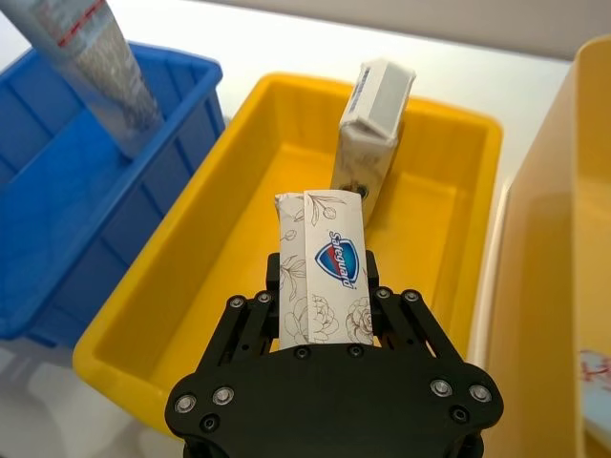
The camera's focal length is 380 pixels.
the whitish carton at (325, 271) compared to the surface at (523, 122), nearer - The whitish carton at (325, 271).
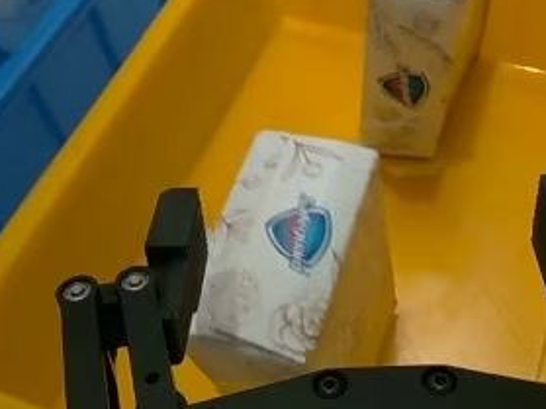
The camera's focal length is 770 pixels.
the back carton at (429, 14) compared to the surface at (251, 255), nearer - The surface at (251, 255).
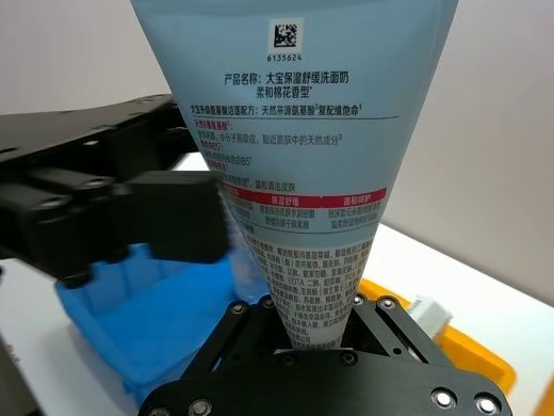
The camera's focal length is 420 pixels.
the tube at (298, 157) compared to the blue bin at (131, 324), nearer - The tube.
